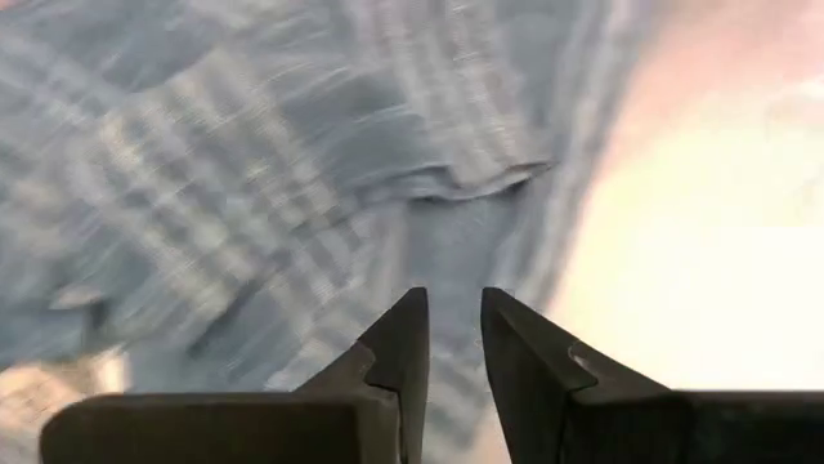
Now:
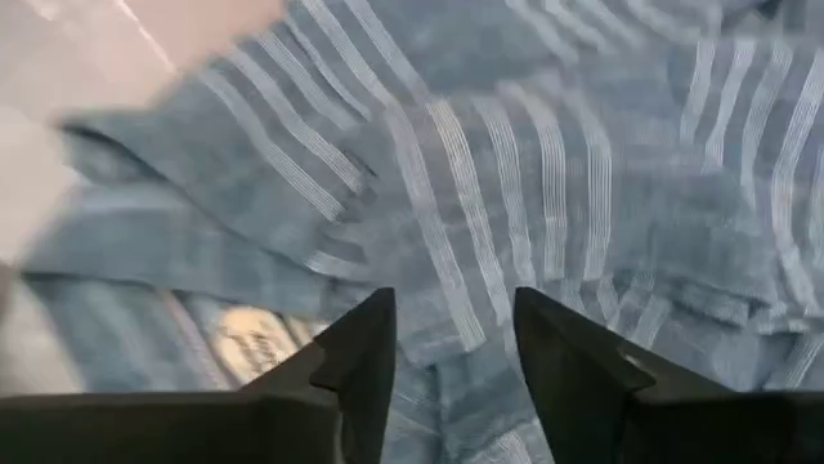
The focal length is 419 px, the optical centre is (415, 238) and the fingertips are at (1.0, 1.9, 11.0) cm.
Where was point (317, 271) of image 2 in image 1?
[60, 308]
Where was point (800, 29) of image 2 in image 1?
out of view
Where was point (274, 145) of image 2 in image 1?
out of view
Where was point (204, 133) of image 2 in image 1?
out of view
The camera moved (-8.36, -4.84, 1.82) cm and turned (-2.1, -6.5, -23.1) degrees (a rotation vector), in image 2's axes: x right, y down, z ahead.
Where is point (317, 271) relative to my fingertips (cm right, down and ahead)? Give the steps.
In image 1: (60, 308)
Lens distortion: small
Corrected for the turn = (60, 308) rotated by (2.1, 6.5, 23.1) degrees = (138, 164)
Parallax in x = 138 - 317 = -179 px
Pixels from centre = 138 - 415 = -277 px
Depth = (focal length × move right - pixels from centre × move ahead) / parallax = (419 × (-8.36) - (-277) × 1.82) / (-179) = (-3502.84 - (-504.14)) / (-179) = -2998.7 / (-179) = 16.8 cm
Right of the camera = (x - centre x) × depth / focal length = (317 - 415) × 16.8 / 419 = -3.9 cm
Down from the camera = (y - centre y) × depth / focal length = (271 - 238) × 16.8 / 419 = 1.3 cm
From the fingertips = (right, down, depth) - fingertips = (-3.9, 1.3, 16.8) - (1.0, 1.9, 11.0) = (-4.9, -0.6, 5.8) cm
Would the fingertips close on that exact spot? no
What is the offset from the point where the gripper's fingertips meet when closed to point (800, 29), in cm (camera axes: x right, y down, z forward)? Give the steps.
In image 1: out of view, so can't triangulate
Depth by eye ≈ 20.5 cm
Right of the camera ≈ 19.0 cm
Down from the camera ≈ -10.3 cm
From the fingertips = (right, down, depth) - fingertips = (19.0, -10.3, 20.5) - (1.0, 1.9, 11.0) = (18.0, -12.2, 9.5) cm
Would the fingertips close on that exact spot? no
